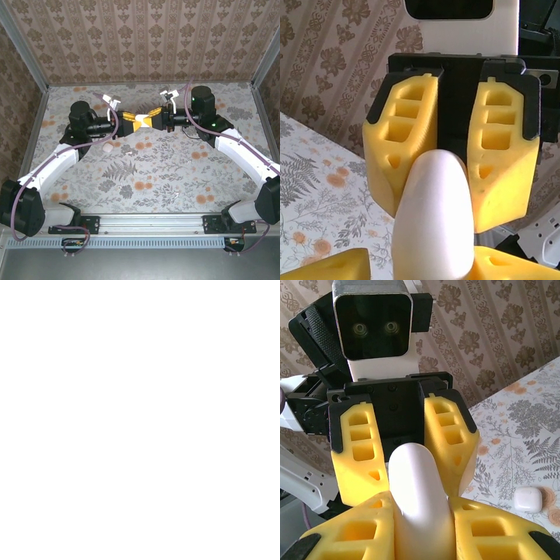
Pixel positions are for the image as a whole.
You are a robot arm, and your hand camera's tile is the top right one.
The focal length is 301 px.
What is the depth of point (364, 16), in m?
0.678
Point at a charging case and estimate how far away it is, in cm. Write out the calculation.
Location: (432, 235)
Endpoints: (391, 242), (473, 242)
Apparent size = 473 − 391 = 82 px
True size ≈ 2.1 cm
Depth = focal length × true size ÷ apparent size = 301 × 2.1 ÷ 82 = 7.7 cm
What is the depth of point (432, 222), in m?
0.074
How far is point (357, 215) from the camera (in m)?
0.571
